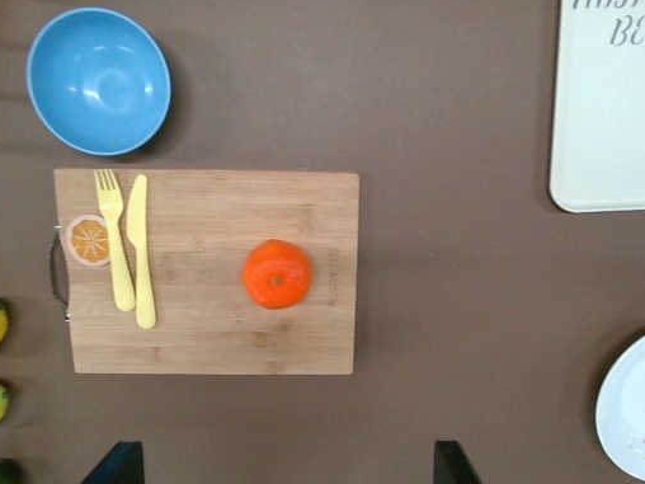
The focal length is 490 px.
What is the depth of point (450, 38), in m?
0.524
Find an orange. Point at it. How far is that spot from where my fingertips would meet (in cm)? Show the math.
Where the fingertips would meet: at (290, 451), depth ≈ 16.4 cm
Orange: at (277, 272), depth ≈ 50.0 cm
Forward = object depth − fingertip depth = 50.0 − 16.4 = 33.6 cm
Right of the fingertips ≈ -3.5 cm
Down from the fingertips ≈ -5.5 cm
Distance = √(forward² + right² + down²) = √(33.6² + (-3.5)² + (-5.5)²) = 34.2 cm
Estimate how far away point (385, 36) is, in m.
0.521
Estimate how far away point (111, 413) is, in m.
0.605
